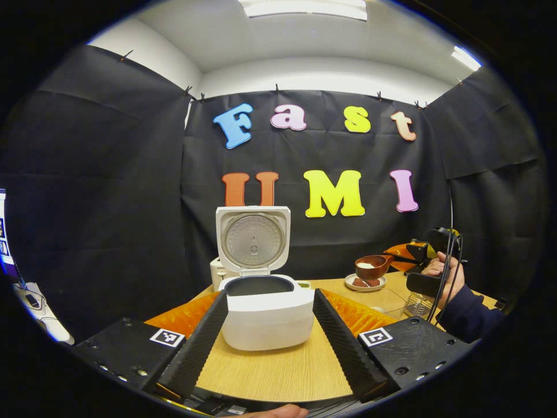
Query: What distance is the rice cooker at (267,310) from the camera at?
1. 46.2 cm 2. 73.4 cm 3. 29.1 cm
Result: 3. 29.1 cm
Query: Estimate the extra distance from the camera to the surface at (304,278) compared with the surface at (275,258).
1. 7.8 cm 2. 67.5 cm 3. 32.9 cm 4. 16.0 cm
Result: 3. 32.9 cm
Query: Determine whether the surface at (261,105) or the surface at (300,341) is closer to the camera.
1. the surface at (261,105) 2. the surface at (300,341)
Result: 2. the surface at (300,341)
Query: For this image, determine the depth of the surface at (387,112).
1. 143.8 cm 2. 94.4 cm 3. 40.6 cm 4. 61.9 cm
Result: 2. 94.4 cm
